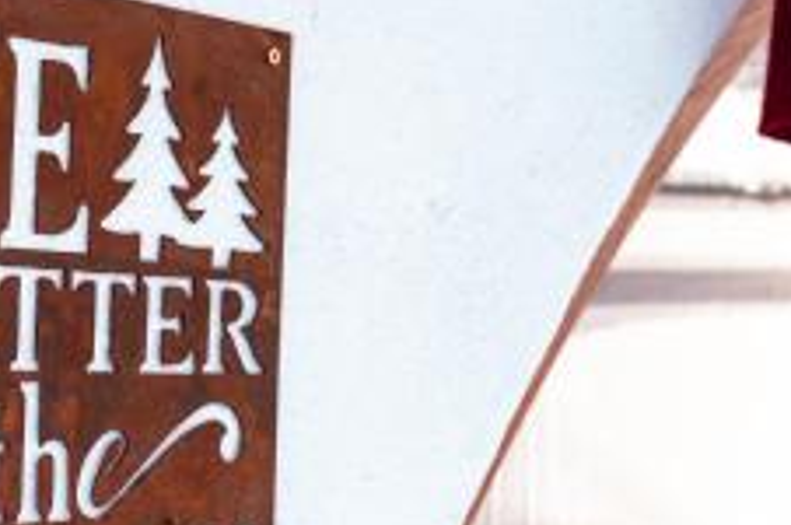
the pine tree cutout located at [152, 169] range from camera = 202.0 cm
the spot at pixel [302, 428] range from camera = 211.7 cm
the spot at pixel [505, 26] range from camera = 221.8 cm
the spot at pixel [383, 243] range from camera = 215.4 cm
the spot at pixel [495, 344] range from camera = 223.7 cm
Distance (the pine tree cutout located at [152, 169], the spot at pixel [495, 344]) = 34.0 cm
